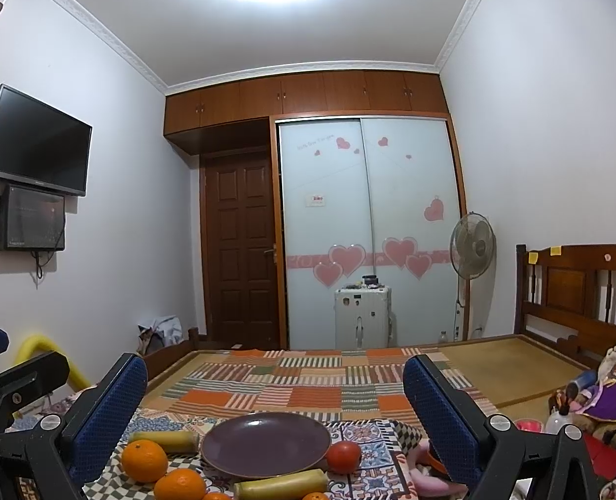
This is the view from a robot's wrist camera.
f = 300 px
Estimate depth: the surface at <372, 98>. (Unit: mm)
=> Roughly 2333 mm.
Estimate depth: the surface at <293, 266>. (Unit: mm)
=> Roughly 2378 mm.
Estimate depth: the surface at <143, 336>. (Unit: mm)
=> Roughly 1895 mm.
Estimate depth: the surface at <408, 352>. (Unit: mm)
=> Roughly 1381 mm.
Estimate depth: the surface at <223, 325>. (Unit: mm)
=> Roughly 2987 mm.
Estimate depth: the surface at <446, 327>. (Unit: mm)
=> Roughly 2230 mm.
